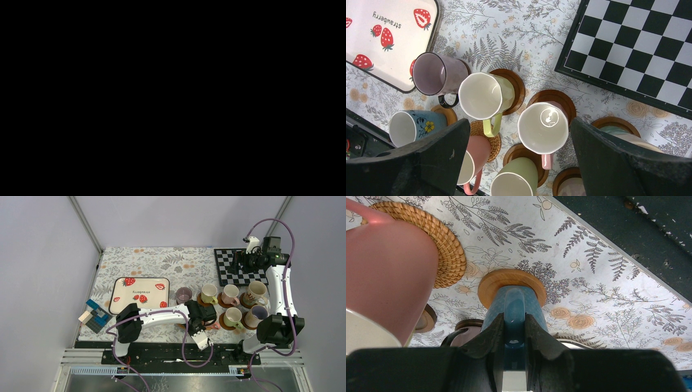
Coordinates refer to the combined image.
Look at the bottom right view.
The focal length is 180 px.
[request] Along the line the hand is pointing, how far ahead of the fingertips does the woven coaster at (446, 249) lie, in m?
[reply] 0.074 meters.
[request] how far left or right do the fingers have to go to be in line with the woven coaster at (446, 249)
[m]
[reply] Left 0.075 meters.
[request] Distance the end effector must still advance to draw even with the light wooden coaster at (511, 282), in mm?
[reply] 68 millimeters.
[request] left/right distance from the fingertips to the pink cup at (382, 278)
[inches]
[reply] Left 3.4 inches.
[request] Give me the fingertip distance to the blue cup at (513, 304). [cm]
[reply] 1.9 centimeters.
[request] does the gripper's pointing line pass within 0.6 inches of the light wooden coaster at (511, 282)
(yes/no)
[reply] No.
